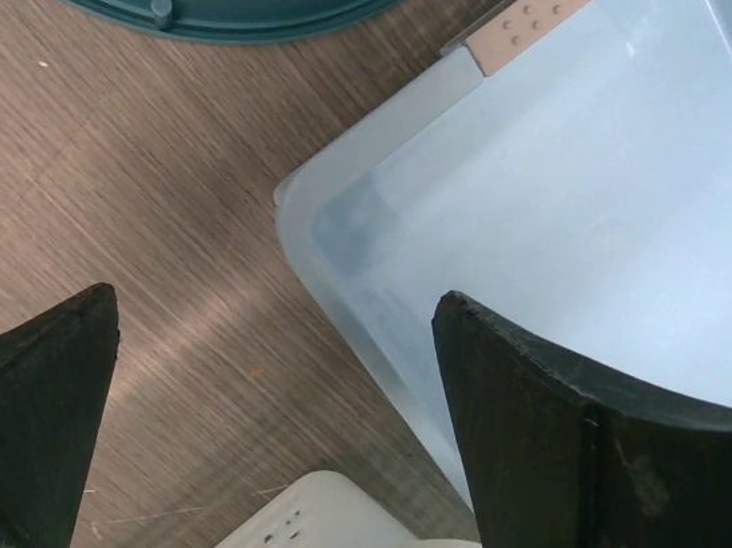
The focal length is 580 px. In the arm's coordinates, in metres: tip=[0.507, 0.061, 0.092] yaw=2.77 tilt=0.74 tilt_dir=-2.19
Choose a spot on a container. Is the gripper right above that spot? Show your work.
Container: pixel (603, 177)
Where the gripper would land: (233, 248)
Gap right in the picture: about 0.155 m
Gap up in the picture: about 0.026 m
Picture right, in the arm's axes = (cos(yaw), sin(yaw)) = (cos(2.77), sin(2.77)) = (-0.932, 0.363)
Picture up, in the arm's axes = (-sin(yaw), cos(yaw)) = (-0.363, -0.932)
Move = gap right * picture right + gap up * picture up = 0.155 * (-0.932, 0.363) + 0.026 * (-0.363, -0.932) = (-0.154, 0.032) m
Goal = tip + move = (0.507, 0.061) + (-0.154, 0.032) = (0.353, 0.093) m
Distance to move = sqrt((-0.154)^2 + 0.032^2) = 0.157 m
Lined up (within 0.02 m)? 0.157 >= 0.02, so no
